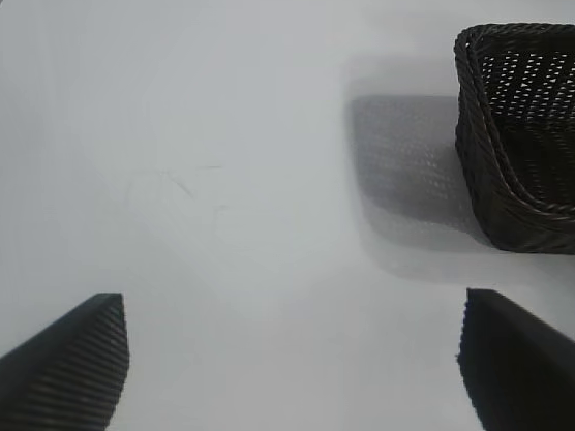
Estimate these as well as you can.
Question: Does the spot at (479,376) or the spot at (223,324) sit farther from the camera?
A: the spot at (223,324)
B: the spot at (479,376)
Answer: A: the spot at (223,324)

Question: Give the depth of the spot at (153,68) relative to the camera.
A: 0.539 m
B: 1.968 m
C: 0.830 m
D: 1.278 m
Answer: A: 0.539 m

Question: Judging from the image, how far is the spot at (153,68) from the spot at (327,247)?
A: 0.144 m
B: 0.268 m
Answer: B: 0.268 m

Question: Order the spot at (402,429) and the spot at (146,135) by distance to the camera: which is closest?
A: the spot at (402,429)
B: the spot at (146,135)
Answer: A: the spot at (402,429)

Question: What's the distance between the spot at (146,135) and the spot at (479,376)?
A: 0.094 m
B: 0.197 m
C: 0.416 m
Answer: C: 0.416 m

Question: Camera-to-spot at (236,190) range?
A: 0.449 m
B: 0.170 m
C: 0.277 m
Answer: A: 0.449 m

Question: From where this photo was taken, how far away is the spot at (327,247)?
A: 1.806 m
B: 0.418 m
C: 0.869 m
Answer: B: 0.418 m

